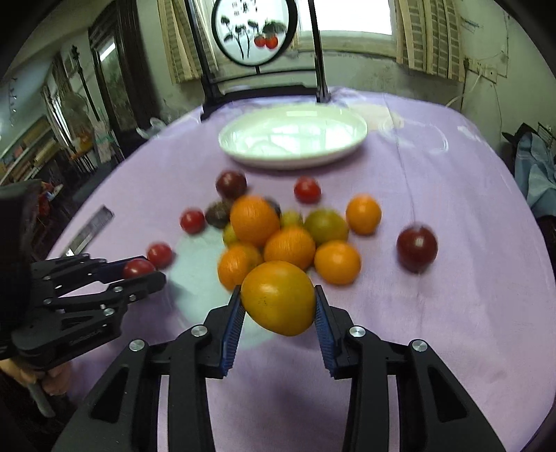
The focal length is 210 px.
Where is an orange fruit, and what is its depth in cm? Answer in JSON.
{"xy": [336, 259], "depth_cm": 16.6}
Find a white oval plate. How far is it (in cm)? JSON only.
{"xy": [296, 135], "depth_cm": 36.4}
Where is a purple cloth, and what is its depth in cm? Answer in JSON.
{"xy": [421, 168], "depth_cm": 26.1}
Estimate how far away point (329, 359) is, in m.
0.069
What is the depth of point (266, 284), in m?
0.102
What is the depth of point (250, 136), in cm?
38.6
